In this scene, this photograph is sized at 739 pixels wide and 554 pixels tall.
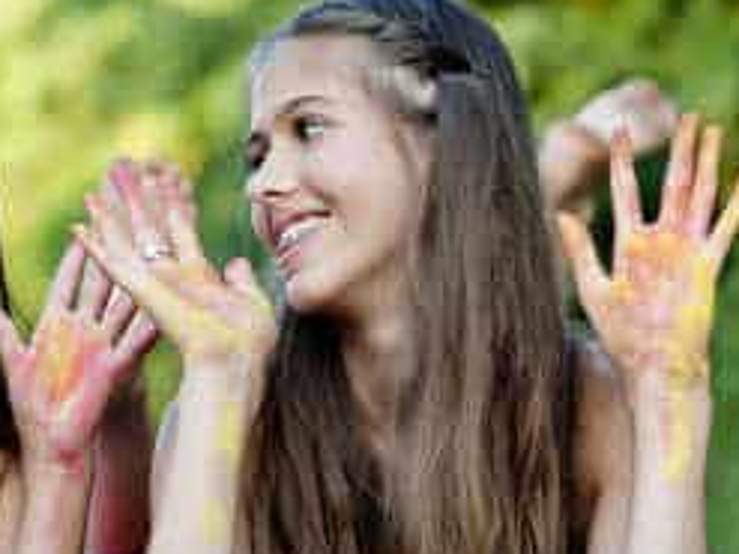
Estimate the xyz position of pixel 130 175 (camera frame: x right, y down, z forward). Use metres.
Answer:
(-0.34, -0.15, 3.00)

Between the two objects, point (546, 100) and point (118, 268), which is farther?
point (546, 100)

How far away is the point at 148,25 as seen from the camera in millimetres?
10121

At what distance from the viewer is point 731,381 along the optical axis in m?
8.06

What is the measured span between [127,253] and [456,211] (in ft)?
1.60

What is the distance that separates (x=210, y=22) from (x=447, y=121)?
23.6ft

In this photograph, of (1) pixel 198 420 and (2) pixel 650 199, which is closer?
(1) pixel 198 420

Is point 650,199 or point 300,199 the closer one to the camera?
point 300,199

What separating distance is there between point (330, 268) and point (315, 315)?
17 cm

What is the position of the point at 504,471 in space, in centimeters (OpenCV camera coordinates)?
(19, 27, 298)

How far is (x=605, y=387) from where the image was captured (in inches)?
120

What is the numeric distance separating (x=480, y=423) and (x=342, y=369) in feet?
0.98

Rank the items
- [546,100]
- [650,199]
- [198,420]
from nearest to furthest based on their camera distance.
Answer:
[198,420] < [650,199] < [546,100]

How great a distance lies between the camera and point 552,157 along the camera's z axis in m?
4.52

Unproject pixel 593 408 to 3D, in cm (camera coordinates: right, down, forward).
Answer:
(32, 19, 305)

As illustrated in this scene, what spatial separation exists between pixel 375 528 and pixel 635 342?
523 mm

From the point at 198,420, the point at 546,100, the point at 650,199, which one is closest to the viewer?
the point at 198,420

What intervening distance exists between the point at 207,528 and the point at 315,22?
82cm

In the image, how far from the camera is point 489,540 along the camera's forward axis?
2.94 meters

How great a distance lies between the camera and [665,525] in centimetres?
273

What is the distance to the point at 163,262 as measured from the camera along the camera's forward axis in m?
2.88

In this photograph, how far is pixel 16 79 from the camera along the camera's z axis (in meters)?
11.2

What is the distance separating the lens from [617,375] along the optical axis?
3068 millimetres
